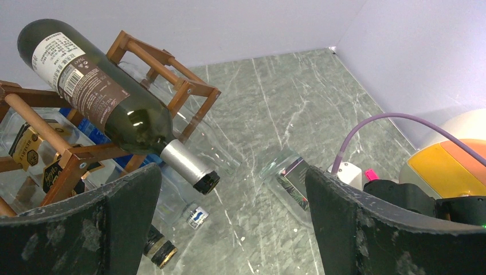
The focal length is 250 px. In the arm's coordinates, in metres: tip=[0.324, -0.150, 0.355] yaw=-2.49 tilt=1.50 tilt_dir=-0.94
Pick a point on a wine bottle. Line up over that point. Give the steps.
Wine bottle: at (127, 113)
Spot straight below the gripper: (186, 258)
Error right in the image ≈ -0.096 m
Error up in the image ≈ 0.101 m
Image right, in the arm's axes = (cos(yaw), sin(yaw)) = (cos(-2.49), sin(-2.49)) = (-0.795, -0.606)
Image up, in the arm's axes = (-sin(yaw), cos(yaw)) = (0.606, -0.795)
Move = error right × image right + error up × image up = -0.096 × (-0.795, -0.606) + 0.101 × (0.606, -0.795) = (0.138, -0.022) m
Goal = tip + move = (0.324, -0.150) + (0.138, -0.022) = (0.462, -0.172) m
Distance to move = √(0.138² + (-0.022)²) = 0.140 m
Lined up before the move (within 0.02 m)? 0.140 ≥ 0.02, so no
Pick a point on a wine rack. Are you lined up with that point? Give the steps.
Wine rack: at (20, 98)
Spot straight below the gripper: (186, 258)
Error right in the image ≈ -0.211 m
Error up in the image ≈ 0.114 m
Image right, in the arm's axes = (cos(yaw), sin(yaw)) = (cos(-2.49), sin(-2.49)) = (-0.795, -0.606)
Image up, in the arm's axes = (-sin(yaw), cos(yaw)) = (0.606, -0.795)
Move = error right × image right + error up × image up = -0.211 × (-0.795, -0.606) + 0.114 × (0.606, -0.795) = (0.237, 0.037) m
Goal = tip + move = (0.324, -0.150) + (0.237, 0.037) = (0.561, -0.113) m
Distance to move = √(0.237² + 0.037²) = 0.240 m
Lined up (within 0.02 m)? 0.240 ≥ 0.02, so no
